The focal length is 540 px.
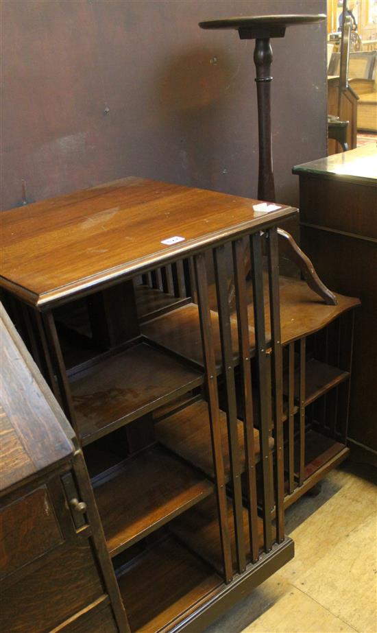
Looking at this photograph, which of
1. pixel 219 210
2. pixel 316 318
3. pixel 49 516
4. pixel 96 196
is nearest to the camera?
pixel 49 516

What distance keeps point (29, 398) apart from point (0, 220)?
58 centimetres

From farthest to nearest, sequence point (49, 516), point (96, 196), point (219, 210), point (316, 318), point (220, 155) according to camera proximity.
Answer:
point (220, 155) > point (316, 318) > point (96, 196) > point (219, 210) > point (49, 516)

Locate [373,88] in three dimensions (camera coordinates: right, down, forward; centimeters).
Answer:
(182, -225, 532)

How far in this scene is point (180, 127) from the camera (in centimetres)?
175

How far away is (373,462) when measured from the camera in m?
1.86

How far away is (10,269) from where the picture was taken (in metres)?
0.95

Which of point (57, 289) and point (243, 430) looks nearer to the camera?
point (57, 289)

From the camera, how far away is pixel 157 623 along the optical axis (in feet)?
4.27

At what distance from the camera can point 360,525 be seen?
69.3 inches

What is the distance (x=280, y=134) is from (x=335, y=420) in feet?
3.61

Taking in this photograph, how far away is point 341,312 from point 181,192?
2.08ft

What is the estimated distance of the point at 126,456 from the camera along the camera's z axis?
1396 mm

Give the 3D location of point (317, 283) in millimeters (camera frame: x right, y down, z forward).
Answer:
(388, -99, 1617)

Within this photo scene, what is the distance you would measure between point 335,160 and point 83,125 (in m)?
0.83

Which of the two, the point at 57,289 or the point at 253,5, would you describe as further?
the point at 253,5

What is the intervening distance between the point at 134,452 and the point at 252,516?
342 millimetres

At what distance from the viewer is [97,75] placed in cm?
151

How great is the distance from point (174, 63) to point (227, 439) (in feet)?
3.74

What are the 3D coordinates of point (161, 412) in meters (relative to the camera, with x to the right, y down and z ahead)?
(-0.08, 0.28, 1.59)

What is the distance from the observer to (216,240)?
1.01m

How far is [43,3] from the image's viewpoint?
1.36m

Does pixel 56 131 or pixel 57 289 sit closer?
pixel 57 289
